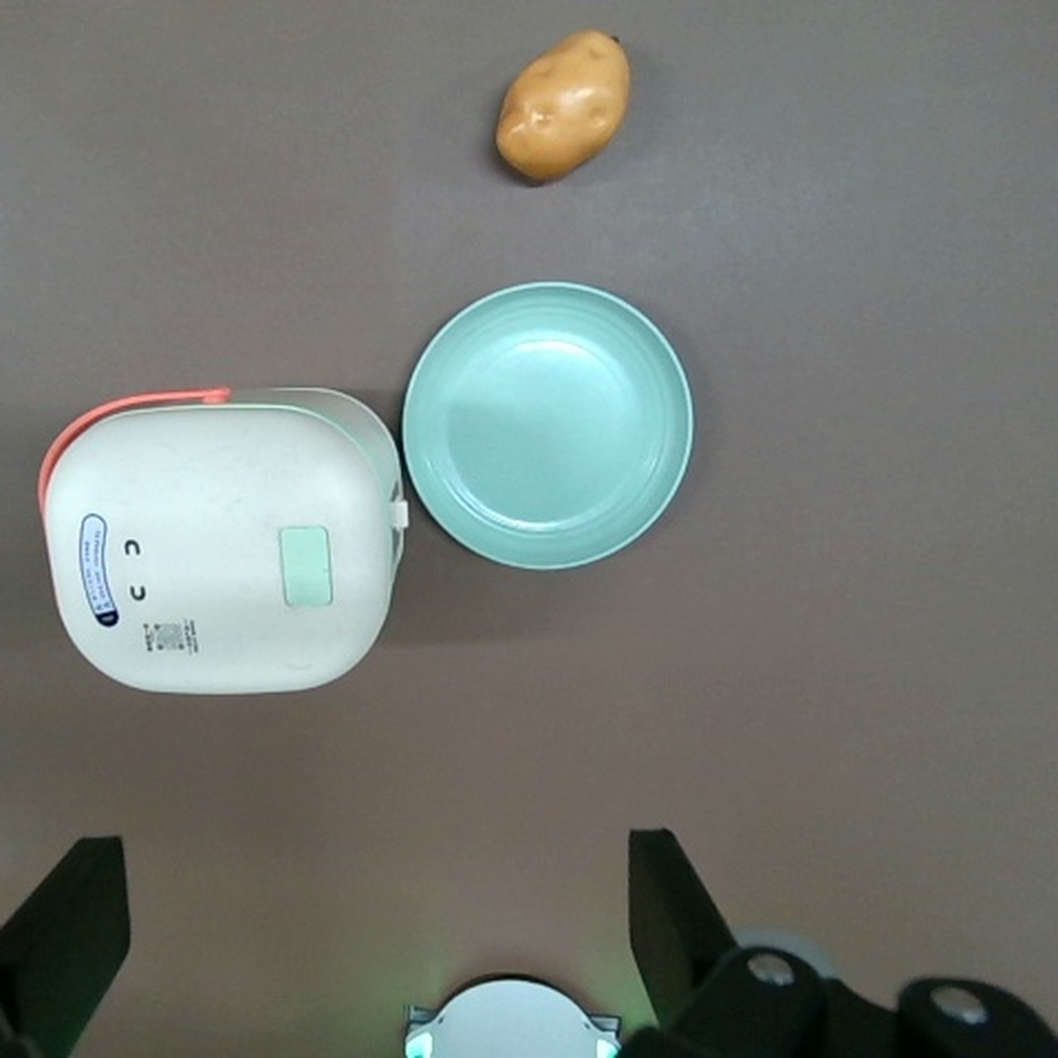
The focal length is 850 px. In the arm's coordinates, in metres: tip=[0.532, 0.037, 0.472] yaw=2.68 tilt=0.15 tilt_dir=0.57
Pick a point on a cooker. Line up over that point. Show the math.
Cooker: at (221, 541)
Going straight down, the gripper lands at: (479, 435)
Gap right in the picture ≈ -0.130 m
Gap up in the picture ≈ -0.026 m
Picture right, in the arm's axes = (cos(yaw), sin(yaw)) = (cos(2.68), sin(2.68)) = (-0.895, 0.445)
Picture up, in the arm's axes = (-sin(yaw), cos(yaw)) = (-0.445, -0.895)
Move = gap right * picture right + gap up * picture up = -0.130 * (-0.895, 0.445) + (-0.026) * (-0.445, -0.895) = (0.128, -0.035) m
New position = tip + move = (0.532, 0.037) + (0.128, -0.035) = (0.660, 0.002) m
Length of the move = sqrt(0.128^2 + (-0.035)^2) = 0.133 m
Lined up before moving (within 0.02 m)? 0.133 >= 0.02, so no
